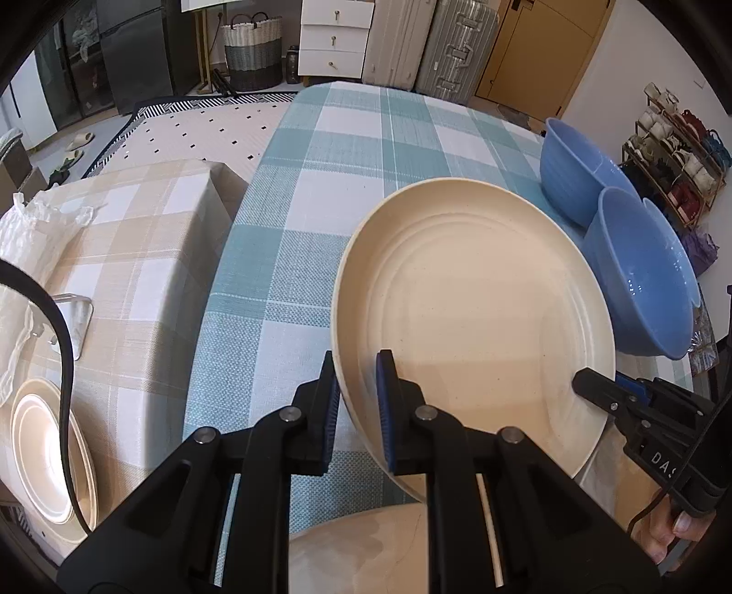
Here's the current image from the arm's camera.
1. Is the surface at (x=229, y=347) located more distant from the camera compared to the surface at (x=352, y=122)? Return a boolean.
false
2. Now find how far the blue checked table @ (x=320, y=192) is from the surface at (x=473, y=274).
13.5 cm
3. large cream plate visible? Return a boolean.
true
4. What's the distance to the beige checked cloth @ (x=137, y=256) from the camera position?
25.1 cm
